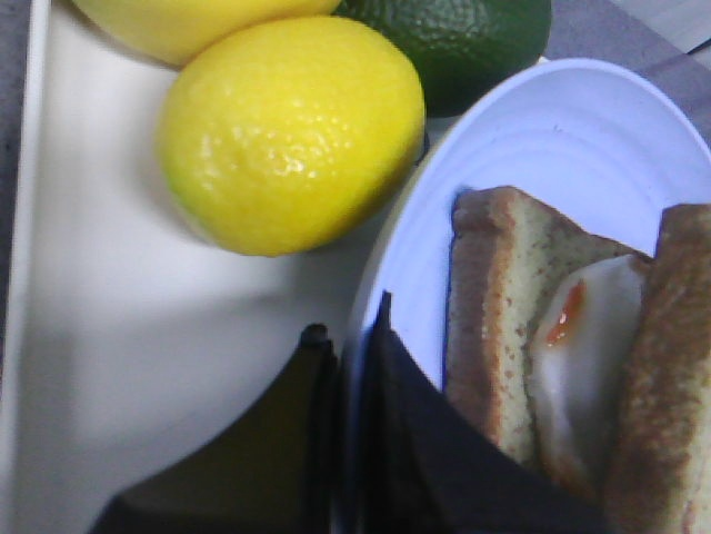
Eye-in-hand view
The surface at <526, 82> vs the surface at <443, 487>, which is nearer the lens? surface at <443, 487>
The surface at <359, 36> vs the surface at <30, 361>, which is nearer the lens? surface at <30, 361>
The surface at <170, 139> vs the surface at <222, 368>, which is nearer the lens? surface at <170, 139>
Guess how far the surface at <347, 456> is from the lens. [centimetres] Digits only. 10.7
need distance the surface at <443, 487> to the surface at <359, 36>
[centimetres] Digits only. 11.3
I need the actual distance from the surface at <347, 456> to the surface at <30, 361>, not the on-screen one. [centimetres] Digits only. 7.3
